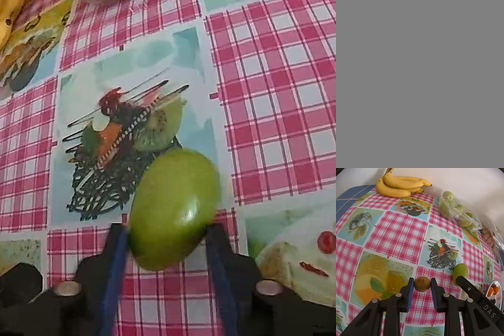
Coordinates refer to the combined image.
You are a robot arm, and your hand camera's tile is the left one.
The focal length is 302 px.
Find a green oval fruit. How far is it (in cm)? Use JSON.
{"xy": [173, 209], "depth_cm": 11.4}
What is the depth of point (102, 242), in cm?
16.4
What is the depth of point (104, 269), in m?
0.088
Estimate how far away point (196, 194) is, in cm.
11.7
